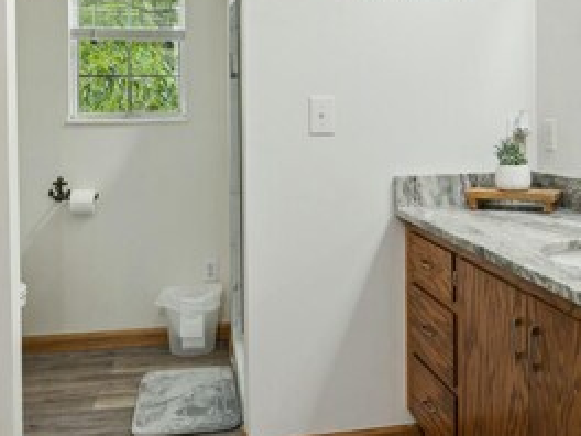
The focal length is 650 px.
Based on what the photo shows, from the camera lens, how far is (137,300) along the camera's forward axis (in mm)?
3784

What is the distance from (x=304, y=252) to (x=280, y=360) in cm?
41

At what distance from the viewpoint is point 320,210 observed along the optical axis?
2.47 m

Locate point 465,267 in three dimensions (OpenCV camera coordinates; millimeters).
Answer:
(537, 143, 1994)

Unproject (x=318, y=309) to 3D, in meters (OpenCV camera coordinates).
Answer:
(0.11, 0.33, 2.53)

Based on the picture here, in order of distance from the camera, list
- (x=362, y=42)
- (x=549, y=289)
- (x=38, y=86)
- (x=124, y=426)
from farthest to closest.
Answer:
(x=38, y=86) → (x=124, y=426) → (x=362, y=42) → (x=549, y=289)

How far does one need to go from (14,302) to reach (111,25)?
1.80 meters

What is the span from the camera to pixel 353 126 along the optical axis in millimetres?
2440

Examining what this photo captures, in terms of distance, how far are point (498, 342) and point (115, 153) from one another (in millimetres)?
2488

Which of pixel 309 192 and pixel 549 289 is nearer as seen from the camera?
pixel 549 289

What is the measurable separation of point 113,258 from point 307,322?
1590 millimetres

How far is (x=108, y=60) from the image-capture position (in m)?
3.61

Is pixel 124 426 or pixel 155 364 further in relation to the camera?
pixel 155 364

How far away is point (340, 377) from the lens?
2585 millimetres

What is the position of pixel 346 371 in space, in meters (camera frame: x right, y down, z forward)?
(0.22, 0.57, 2.59)

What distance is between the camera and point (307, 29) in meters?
2.35

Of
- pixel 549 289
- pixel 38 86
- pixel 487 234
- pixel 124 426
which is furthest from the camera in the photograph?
pixel 38 86

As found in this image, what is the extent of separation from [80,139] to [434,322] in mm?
2249

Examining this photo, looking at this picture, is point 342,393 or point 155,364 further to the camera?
point 155,364

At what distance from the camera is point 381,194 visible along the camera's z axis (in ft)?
8.21

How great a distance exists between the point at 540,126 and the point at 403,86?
0.58m

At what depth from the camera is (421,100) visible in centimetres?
247

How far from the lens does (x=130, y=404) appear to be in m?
3.10
